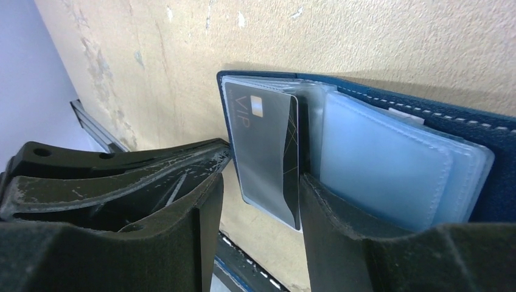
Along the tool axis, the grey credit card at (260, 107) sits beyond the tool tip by 2.2 cm.
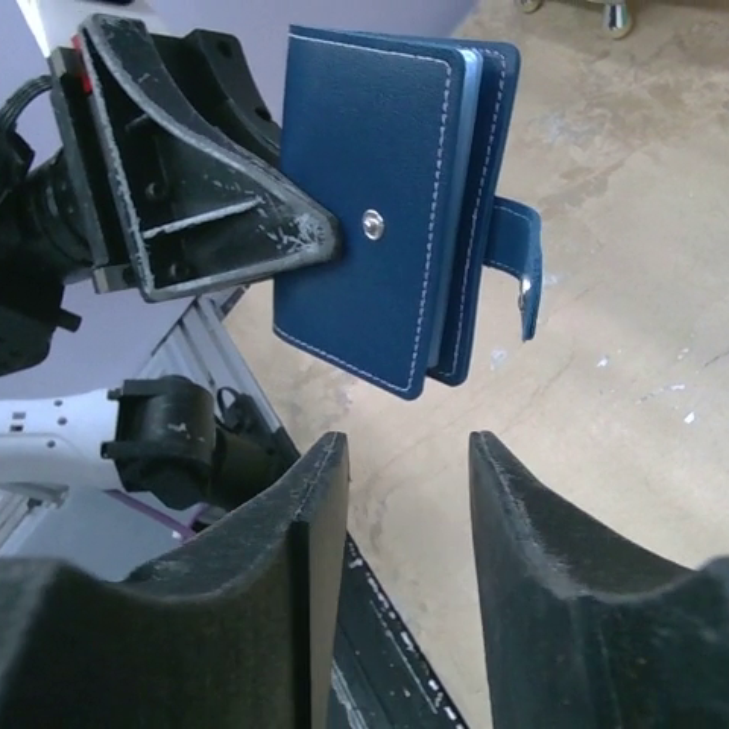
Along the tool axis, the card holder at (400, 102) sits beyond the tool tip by 9.0 cm.
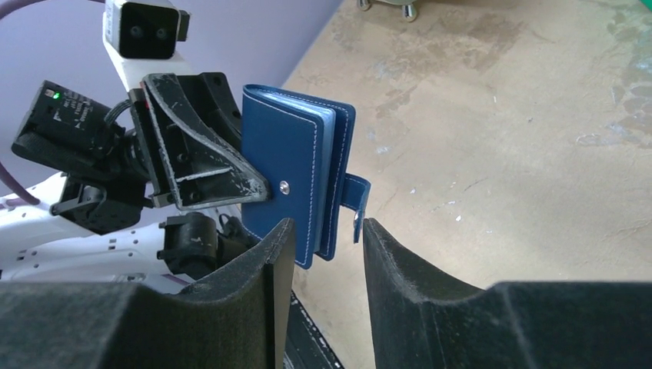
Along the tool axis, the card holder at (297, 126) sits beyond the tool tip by 5.9 cm.
